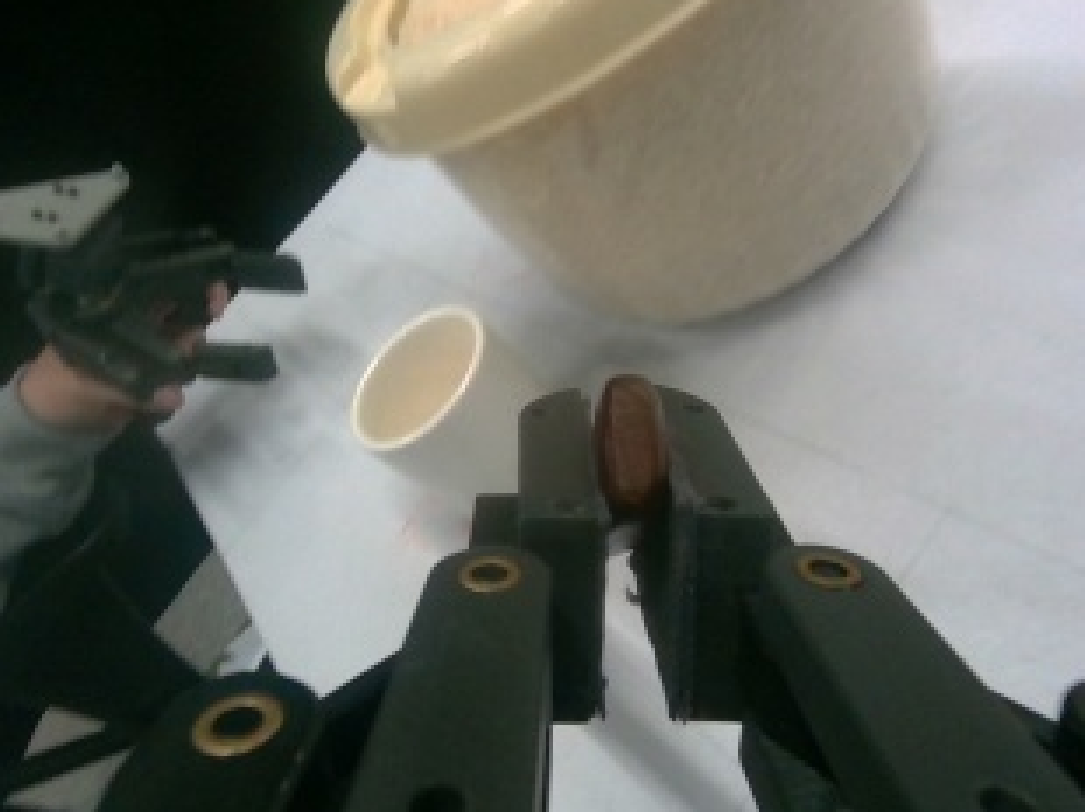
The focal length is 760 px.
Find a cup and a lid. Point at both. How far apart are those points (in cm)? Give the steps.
Cup: pixel (481, 386), depth: about 26.2 cm
Lid: pixel (446, 75), depth: about 20.1 cm
Gap in the image plane: about 8.1 cm
Depth gap = 26.2 - 20.1 = 6.1 cm
Total distance = sqrt(gap in the image plane^2 + depth gap^2) = sqrt(8.1^2 + 6.1^2) = 10.1 cm
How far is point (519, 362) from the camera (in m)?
0.287
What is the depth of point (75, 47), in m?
1.027
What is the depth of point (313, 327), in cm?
51.1
